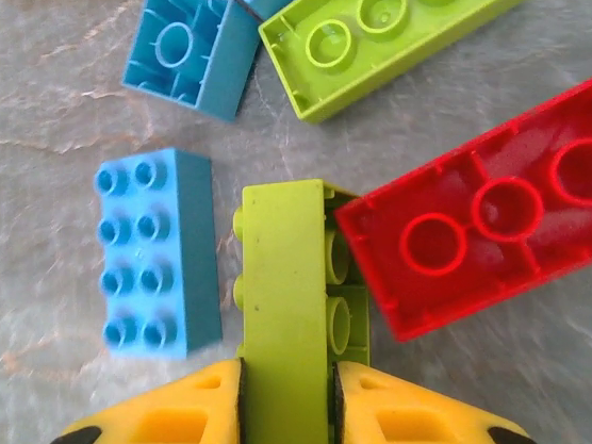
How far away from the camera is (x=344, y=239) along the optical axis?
97 mm

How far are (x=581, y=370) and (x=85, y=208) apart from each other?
17.3cm

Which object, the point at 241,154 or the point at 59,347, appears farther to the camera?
the point at 59,347

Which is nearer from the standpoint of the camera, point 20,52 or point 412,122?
point 412,122

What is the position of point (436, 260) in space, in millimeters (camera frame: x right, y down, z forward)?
(28, 8, 83)

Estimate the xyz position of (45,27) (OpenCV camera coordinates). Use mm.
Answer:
(-109, -85, 179)

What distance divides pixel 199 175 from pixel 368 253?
2.80 inches

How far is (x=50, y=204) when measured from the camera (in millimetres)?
175

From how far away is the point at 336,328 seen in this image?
0.298 feet

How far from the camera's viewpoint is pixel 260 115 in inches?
5.34

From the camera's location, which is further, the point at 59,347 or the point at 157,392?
the point at 59,347

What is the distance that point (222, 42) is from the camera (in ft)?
0.377

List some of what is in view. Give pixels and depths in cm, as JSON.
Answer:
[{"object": "lime green brick", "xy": [286, 293], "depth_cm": 8.4}, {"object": "red brick", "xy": [502, 208], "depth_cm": 8.2}]

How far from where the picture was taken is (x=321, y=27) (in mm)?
114

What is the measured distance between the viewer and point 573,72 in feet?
0.333

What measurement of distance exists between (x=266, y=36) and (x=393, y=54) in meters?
0.036

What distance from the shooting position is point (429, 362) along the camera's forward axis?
113mm

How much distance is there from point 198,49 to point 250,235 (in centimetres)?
6.6
